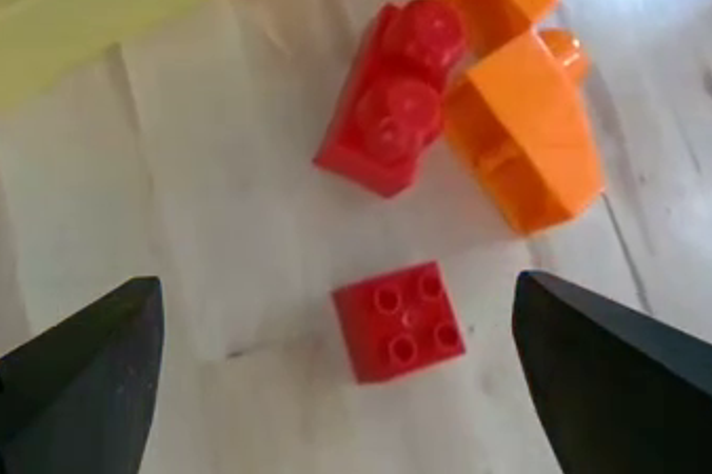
How far is the small red square plastic brick at column 399, row 319 from where the picture was taken? Give it in cm.
Approximately 21.5 centimetres.
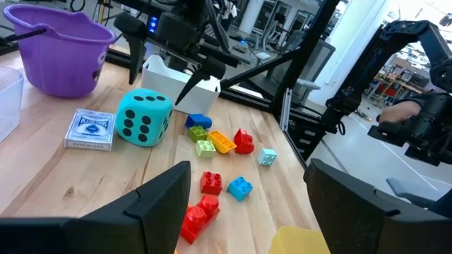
How far is the green brick at column 205, row 147 from where the picture was taken? Give it in cm.
Approximately 45.9 centimetres.
